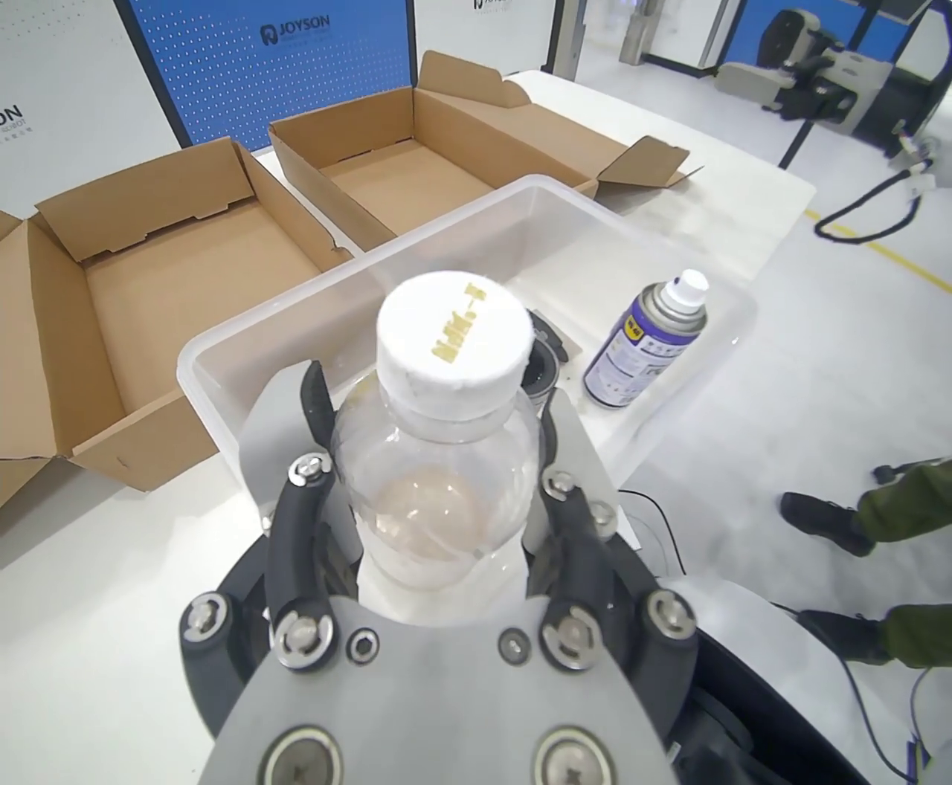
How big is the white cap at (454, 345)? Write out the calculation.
Real span ~ 3.4 cm
Edges: (377, 345), (531, 345)
Span in pixels = 531 - 377 = 154 px
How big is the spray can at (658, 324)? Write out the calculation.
Real span ~ 11.3 cm
Edges: (592, 397), (703, 276)
Span in pixels = sqrt((703 - 592)**2 + (397 - 276)**2) = 164 px
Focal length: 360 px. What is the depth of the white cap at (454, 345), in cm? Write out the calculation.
Distance = focal length * real span / span in pixels = 360 * 3.4 / 154 = 7.9 cm
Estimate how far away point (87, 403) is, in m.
0.232
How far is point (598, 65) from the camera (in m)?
3.475
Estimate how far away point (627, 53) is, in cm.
352.2
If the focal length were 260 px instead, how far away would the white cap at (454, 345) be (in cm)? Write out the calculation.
Distance = focal length * real span / span in pixels = 260 * 3.4 / 154 = 5.7 cm
